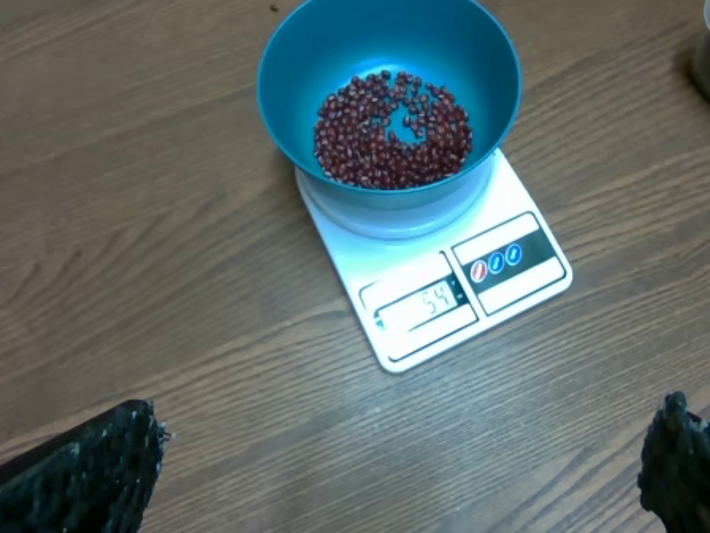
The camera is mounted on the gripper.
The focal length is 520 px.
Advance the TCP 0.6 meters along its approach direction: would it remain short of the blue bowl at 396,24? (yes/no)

no

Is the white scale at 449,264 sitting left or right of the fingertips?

right

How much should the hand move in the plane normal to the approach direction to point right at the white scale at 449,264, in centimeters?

right by 2.7 centimeters, then down by 9.9 centimeters

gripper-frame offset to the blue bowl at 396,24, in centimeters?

left by 1.0 centimeters, then up by 5.4 centimeters, then forward by 34.2 centimeters

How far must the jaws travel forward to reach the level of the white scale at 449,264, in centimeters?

25.3 centimeters

